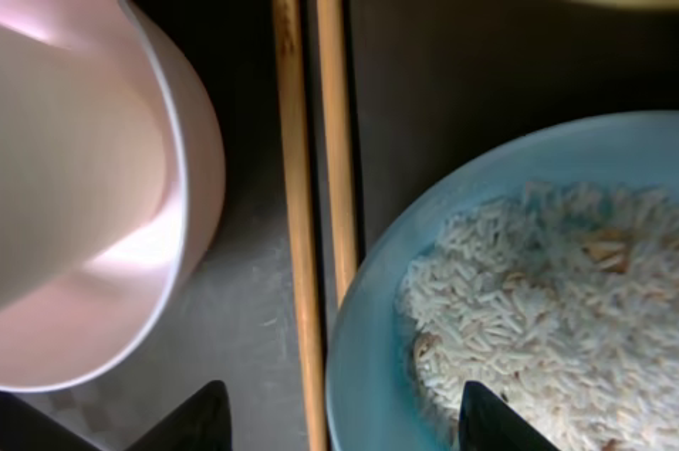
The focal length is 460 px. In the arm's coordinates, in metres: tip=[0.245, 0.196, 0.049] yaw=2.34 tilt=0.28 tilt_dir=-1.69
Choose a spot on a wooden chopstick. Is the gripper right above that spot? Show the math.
Wooden chopstick: pixel (289, 37)
Where the gripper would land: (372, 320)
Gap right in the picture ~ -0.027 m
Gap up in the picture ~ 0.087 m
Picture right, in the arm's axes = (cos(yaw), sin(yaw)) = (cos(2.34), sin(2.34)) = (-0.696, 0.718)
Picture up, in the arm's axes = (-sin(yaw), cos(yaw)) = (-0.718, -0.696)
Move = gap right * picture right + gap up * picture up = -0.027 * (-0.696, 0.718) + 0.087 * (-0.718, -0.696) = (-0.044, -0.080) m
Goal = tip + move = (0.245, 0.196) + (-0.044, -0.080) = (0.201, 0.116) m
Length of the move = sqrt((-0.044)**2 + (-0.080)**2) = 0.091 m
Lined up (within 0.02 m)? 0.091 >= 0.02, so no
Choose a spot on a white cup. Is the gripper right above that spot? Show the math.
White cup: pixel (29, 172)
Where the gripper would land: (372, 320)
Gap right in the picture ~ -0.062 m
Gap up in the picture ~ 0.050 m
Picture right, in the arm's axes = (cos(yaw), sin(yaw)) = (cos(2.34), sin(2.34)) = (-0.696, 0.718)
Picture up, in the arm's axes = (-sin(yaw), cos(yaw)) = (-0.718, -0.696)
Move = gap right * picture right + gap up * picture up = -0.062 * (-0.696, 0.718) + 0.050 * (-0.718, -0.696) = (0.007, -0.079) m
Goal = tip + move = (0.245, 0.196) + (0.007, -0.079) = (0.252, 0.117) m
Length of the move = sqrt(0.007**2 + (-0.079)**2) = 0.079 m
Lined up (within 0.02 m)? 0.079 >= 0.02, so no
